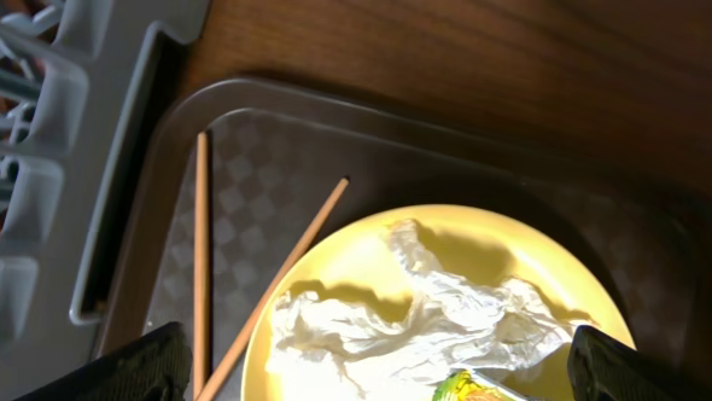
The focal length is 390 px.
The side offset from the fingertips to the yellow plate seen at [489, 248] works out to 0.06 meters to the right.
Projected onto the approach axis, the distance from the fingertips to the yellow plate comes to 0.10 meters.
